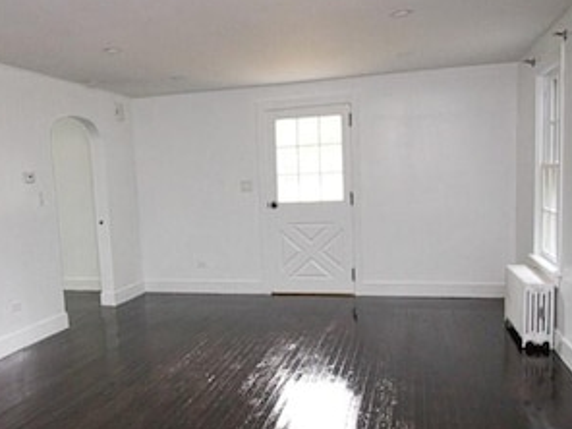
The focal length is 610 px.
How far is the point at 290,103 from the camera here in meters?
7.40

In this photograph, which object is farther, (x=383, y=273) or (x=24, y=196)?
(x=383, y=273)

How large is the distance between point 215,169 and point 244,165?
383 millimetres

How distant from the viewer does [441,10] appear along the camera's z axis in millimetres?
4400

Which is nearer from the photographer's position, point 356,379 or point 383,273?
point 356,379

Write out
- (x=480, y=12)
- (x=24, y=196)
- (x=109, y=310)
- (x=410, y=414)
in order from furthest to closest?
(x=109, y=310) > (x=24, y=196) > (x=480, y=12) > (x=410, y=414)

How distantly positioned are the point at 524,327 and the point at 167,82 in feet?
13.9

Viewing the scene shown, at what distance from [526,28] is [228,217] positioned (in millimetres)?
3929

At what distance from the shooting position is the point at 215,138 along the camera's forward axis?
766 centimetres

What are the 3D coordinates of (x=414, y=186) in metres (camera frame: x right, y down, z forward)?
(1.43, -0.30, 7.17)

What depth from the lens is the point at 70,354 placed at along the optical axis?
5071mm

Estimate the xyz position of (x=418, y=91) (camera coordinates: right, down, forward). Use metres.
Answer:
(1.43, -1.33, 7.09)

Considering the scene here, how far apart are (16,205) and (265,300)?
3.14m

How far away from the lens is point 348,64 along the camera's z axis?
247 inches

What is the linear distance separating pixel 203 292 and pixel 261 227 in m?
1.15

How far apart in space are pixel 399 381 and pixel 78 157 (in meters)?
5.29

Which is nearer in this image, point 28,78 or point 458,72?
point 28,78

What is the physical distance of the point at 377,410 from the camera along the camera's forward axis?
3.76 metres

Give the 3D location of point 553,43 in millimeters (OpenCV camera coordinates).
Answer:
(2045, -1304, 5111)

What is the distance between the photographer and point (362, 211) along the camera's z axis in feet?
24.0

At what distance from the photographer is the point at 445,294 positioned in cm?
717

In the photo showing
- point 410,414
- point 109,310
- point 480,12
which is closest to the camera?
point 410,414

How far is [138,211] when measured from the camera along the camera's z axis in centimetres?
789
